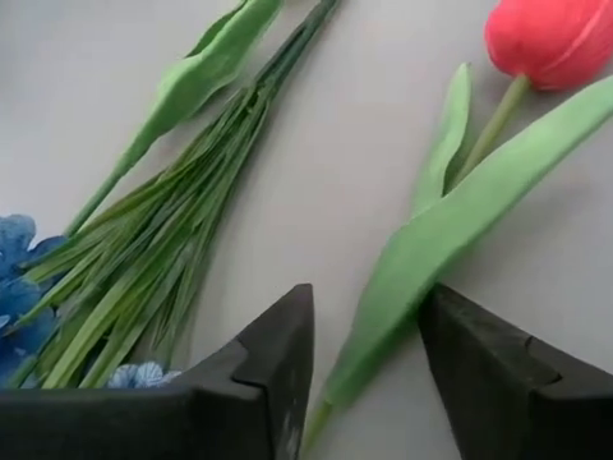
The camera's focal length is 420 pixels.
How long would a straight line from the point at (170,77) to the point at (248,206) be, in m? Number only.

0.068

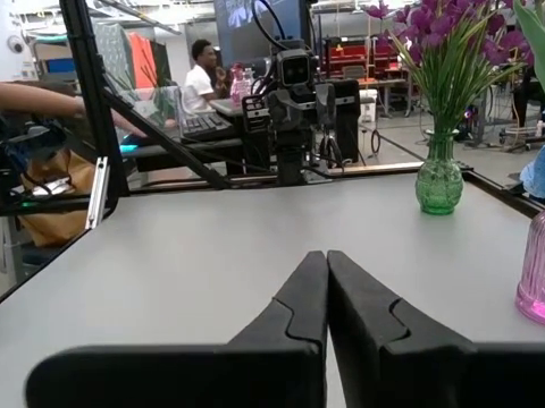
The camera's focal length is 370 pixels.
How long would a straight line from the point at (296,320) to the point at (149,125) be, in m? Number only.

0.728

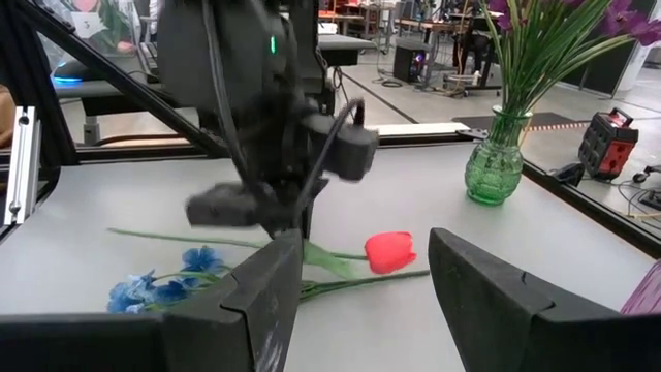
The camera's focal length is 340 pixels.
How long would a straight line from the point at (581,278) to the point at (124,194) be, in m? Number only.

0.564

